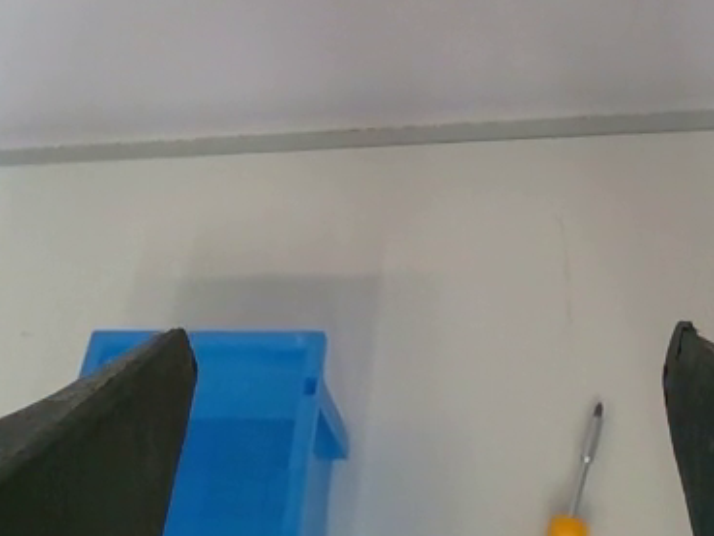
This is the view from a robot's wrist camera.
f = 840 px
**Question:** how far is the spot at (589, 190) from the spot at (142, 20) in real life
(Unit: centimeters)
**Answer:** 38.3 centimeters

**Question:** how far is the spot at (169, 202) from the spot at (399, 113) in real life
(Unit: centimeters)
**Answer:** 21.5 centimeters

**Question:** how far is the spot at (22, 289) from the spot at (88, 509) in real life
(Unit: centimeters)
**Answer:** 65.7 centimeters

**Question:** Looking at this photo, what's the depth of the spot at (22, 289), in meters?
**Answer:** 0.718 meters

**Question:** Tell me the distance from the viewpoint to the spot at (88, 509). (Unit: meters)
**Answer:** 0.107 meters

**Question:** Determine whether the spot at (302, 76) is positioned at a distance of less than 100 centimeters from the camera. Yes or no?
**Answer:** Yes

